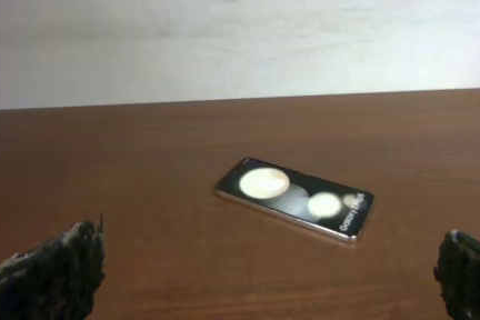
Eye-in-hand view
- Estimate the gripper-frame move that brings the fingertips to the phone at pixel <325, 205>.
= 2.0 inches right, 6.7 inches down, 8.9 inches forward
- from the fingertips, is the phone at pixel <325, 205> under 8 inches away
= No
